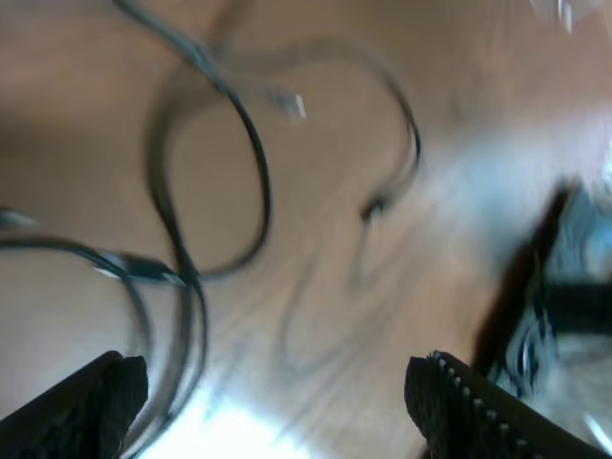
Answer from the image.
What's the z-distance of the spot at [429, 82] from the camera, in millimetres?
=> 452 millimetres
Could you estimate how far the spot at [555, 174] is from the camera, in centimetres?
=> 57.7 centimetres
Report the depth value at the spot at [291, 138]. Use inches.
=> 13.3 inches
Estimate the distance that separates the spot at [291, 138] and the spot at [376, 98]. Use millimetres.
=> 114 millimetres
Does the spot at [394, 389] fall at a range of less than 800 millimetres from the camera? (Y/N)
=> Y
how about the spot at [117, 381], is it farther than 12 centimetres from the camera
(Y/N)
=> N
